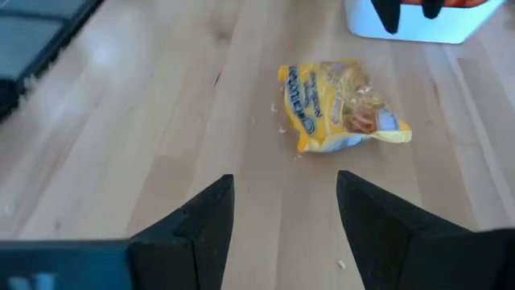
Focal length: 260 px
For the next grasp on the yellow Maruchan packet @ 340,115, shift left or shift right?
right
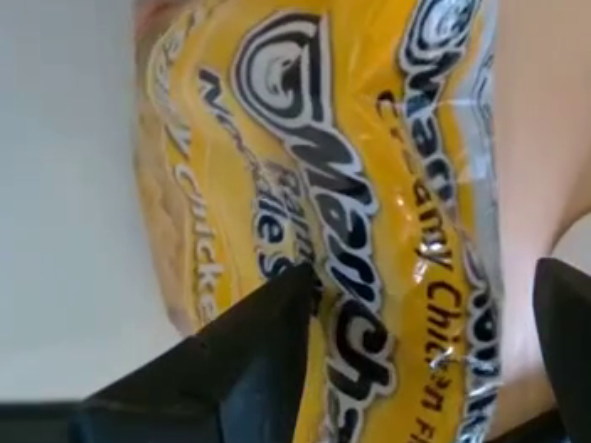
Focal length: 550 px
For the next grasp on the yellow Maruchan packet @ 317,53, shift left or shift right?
left
